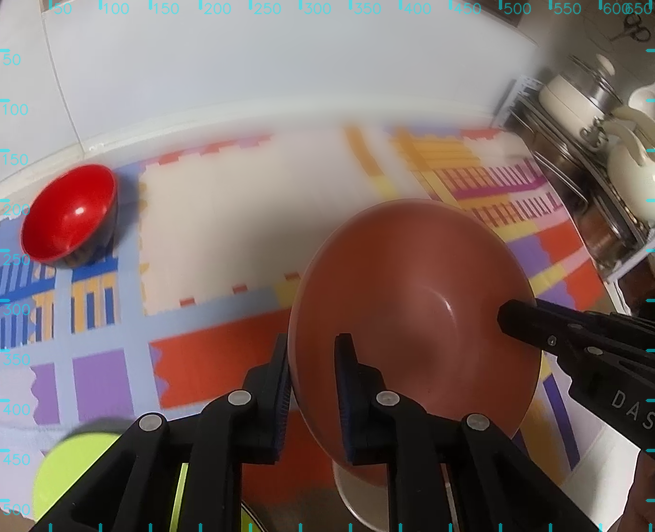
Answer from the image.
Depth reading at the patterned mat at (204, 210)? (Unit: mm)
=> about 278 mm
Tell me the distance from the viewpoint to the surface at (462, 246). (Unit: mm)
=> about 137 mm
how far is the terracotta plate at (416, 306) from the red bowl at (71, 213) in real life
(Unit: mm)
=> about 328 mm
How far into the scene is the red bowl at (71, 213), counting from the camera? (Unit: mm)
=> about 219 mm
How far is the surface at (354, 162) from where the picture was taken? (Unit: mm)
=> about 353 mm
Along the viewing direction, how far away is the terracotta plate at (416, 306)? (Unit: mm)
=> about 145 mm
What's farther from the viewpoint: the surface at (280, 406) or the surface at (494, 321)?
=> the surface at (494, 321)
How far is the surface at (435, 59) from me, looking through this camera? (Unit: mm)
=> about 334 mm
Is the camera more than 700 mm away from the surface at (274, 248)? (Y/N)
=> N
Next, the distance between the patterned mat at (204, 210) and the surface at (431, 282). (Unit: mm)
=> about 230 mm
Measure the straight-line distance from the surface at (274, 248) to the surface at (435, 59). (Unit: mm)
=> about 361 mm
